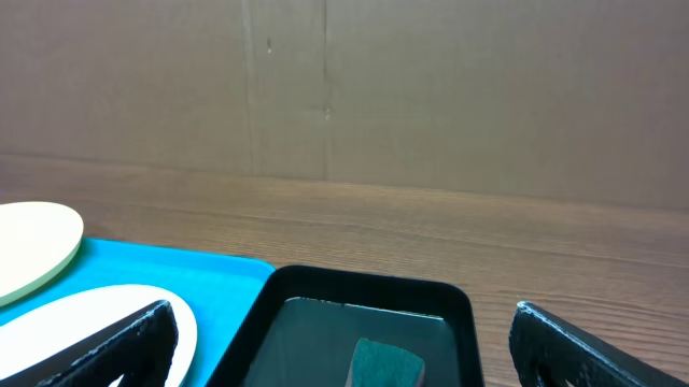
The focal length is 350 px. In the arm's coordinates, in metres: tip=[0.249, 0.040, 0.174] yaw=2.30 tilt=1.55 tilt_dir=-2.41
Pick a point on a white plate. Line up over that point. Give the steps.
White plate: at (58, 324)
Going straight down, the gripper lands: below the image
Offset right in the image: about -0.266 m
Offset up in the image: about 0.165 m
Image right, in the arm's axes = (cos(yaw), sin(yaw)) = (cos(2.30), sin(2.30)) = (-0.666, 0.746)
Image up, in the arm's axes = (-sin(yaw), cos(yaw)) = (-0.746, -0.666)
Move = offset right * image right + offset up * image up = -0.266 * (-0.666, 0.746) + 0.165 * (-0.746, -0.666) = (0.054, -0.308) m
New position = tip + move = (0.249, 0.040) + (0.054, -0.308) = (0.303, -0.268) m
Distance to move = sqrt(0.054^2 + (-0.308)^2) = 0.313 m
Lined up before moving (within 0.02 m)? 0.313 >= 0.02, so no
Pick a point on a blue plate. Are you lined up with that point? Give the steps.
Blue plate: at (216, 281)
Going straight down, the gripper lands: below the image
Offset right in the image: about -0.141 m
Offset up in the image: about 0.236 m
Image right, in the arm's axes = (cos(yaw), sin(yaw)) = (cos(2.30), sin(2.30)) = (-0.666, 0.746)
Image up, in the arm's axes = (-sin(yaw), cos(yaw)) = (-0.746, -0.666)
Move = offset right * image right + offset up * image up = -0.141 * (-0.666, 0.746) + 0.236 * (-0.746, -0.666) = (-0.082, -0.262) m
New position = tip + move = (0.249, 0.040) + (-0.082, -0.262) = (0.167, -0.222) m
Distance to move = sqrt((-0.082)^2 + (-0.262)^2) = 0.275 m
Lined up (within 0.02 m)? 0.275 >= 0.02, so no
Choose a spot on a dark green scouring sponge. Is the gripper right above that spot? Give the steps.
Dark green scouring sponge: at (385, 366)
Going straight down, the gripper lands: below the image
Offset right in the image: about 0.033 m
Offset up in the image: about 0.109 m
Image right, in the arm's axes = (cos(yaw), sin(yaw)) = (cos(2.30), sin(2.30)) = (-0.666, 0.746)
Image up, in the arm's axes = (-sin(yaw), cos(yaw)) = (-0.746, -0.666)
Move = offset right * image right + offset up * image up = 0.033 * (-0.666, 0.746) + 0.109 * (-0.746, -0.666) = (-0.103, -0.048) m
New position = tip + move = (0.249, 0.040) + (-0.103, -0.048) = (0.146, -0.008) m
Distance to move = sqrt((-0.103)^2 + (-0.048)^2) = 0.114 m
Lined up (within 0.02 m)? 0.114 >= 0.02, so no
